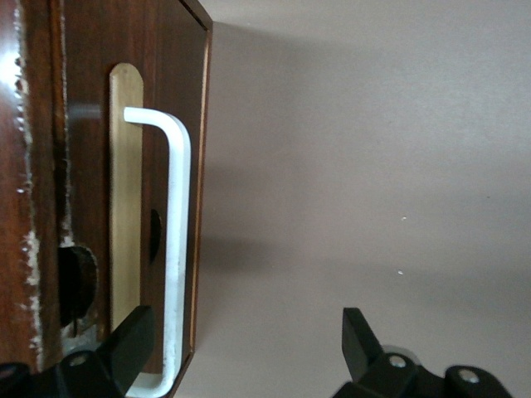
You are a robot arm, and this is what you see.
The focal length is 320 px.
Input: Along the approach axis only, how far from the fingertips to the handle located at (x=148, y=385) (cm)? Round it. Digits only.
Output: 2
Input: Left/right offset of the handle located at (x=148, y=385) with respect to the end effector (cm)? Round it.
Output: 6 left
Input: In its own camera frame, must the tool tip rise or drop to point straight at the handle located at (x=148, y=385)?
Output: down
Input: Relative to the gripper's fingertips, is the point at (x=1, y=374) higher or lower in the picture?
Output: lower
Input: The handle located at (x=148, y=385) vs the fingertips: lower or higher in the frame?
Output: lower
